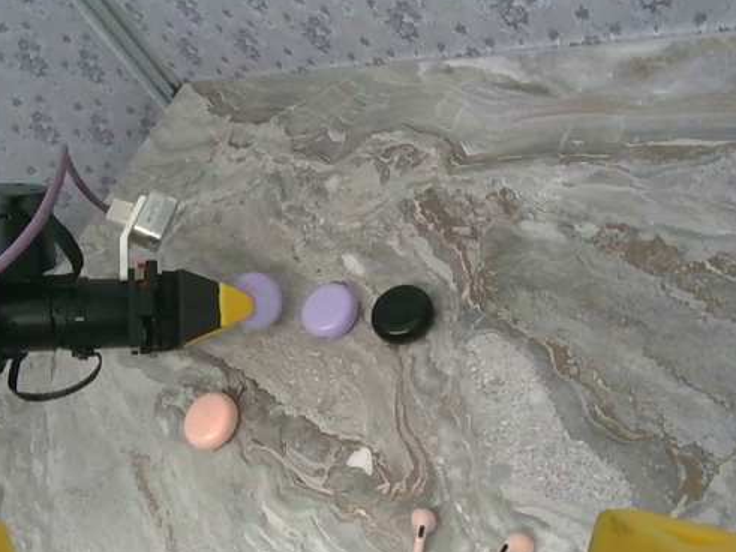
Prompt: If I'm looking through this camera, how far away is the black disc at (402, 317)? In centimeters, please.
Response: Approx. 44.2 centimetres

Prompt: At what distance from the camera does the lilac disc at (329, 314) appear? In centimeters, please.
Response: Approx. 47.9 centimetres

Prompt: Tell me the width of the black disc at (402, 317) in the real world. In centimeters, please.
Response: Approx. 4.7 centimetres

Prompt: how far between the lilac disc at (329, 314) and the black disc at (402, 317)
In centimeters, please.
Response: Approx. 6.5 centimetres

